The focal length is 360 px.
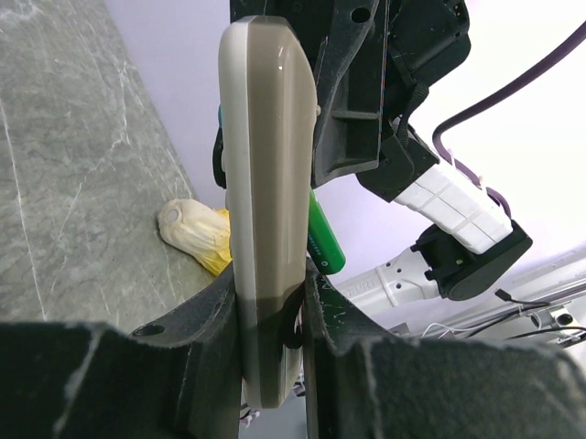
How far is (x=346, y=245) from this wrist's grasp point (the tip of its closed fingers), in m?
0.67

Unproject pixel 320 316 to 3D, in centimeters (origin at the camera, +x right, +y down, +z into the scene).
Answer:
(0.7, 2.3, 8.6)

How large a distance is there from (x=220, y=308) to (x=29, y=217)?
32.6 cm

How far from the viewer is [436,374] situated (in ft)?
0.11

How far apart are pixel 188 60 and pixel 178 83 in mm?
52

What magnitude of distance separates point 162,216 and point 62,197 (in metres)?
0.16

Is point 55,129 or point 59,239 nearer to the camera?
point 59,239

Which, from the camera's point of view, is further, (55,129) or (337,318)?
(55,129)

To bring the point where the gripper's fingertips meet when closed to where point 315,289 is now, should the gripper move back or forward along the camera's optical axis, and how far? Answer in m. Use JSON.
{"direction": "back", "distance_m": 0.044}

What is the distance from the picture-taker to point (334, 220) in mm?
796

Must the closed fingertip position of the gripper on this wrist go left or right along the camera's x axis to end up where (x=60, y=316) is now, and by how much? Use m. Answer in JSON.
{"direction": "left", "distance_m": 0.200}

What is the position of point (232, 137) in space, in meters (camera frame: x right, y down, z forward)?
(-0.013, -0.018, 0.078)

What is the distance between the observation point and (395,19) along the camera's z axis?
0.743 feet

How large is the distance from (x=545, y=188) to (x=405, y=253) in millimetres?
504

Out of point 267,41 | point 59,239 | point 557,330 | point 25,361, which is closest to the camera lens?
point 25,361

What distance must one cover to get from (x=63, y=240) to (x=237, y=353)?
12.89 inches

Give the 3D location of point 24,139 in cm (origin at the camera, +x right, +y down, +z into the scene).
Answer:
(-27.1, -8.4, 35.9)

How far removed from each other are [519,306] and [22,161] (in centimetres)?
90.5

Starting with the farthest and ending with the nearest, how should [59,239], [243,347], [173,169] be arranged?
[173,169], [59,239], [243,347]

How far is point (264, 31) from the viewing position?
70 millimetres

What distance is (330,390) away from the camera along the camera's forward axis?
0.06 metres

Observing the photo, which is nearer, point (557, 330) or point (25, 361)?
point (25, 361)

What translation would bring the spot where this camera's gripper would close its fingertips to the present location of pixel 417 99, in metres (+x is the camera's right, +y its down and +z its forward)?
(0.098, -0.108, 0.113)

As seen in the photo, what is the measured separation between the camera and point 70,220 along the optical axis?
14.78 inches

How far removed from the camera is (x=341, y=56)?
134 millimetres

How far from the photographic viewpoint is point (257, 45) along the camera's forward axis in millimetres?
69

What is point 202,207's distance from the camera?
21.92 inches
